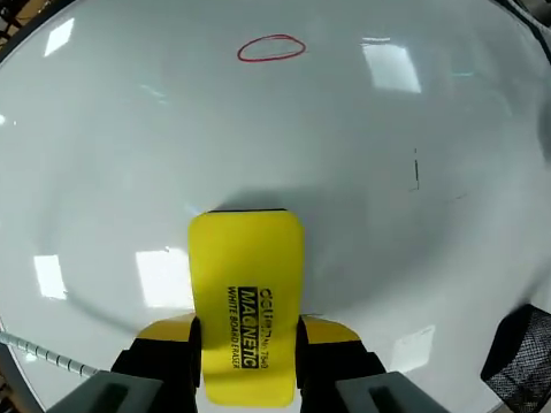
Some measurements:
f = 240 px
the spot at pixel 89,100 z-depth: 12.2 centimeters
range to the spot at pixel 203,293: 8.9 centimeters
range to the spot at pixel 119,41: 12.1 centimeters
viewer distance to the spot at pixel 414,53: 12.5 centimeters
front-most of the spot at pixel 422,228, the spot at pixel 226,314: the spot at pixel 226,314
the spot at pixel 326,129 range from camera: 12.5 centimeters
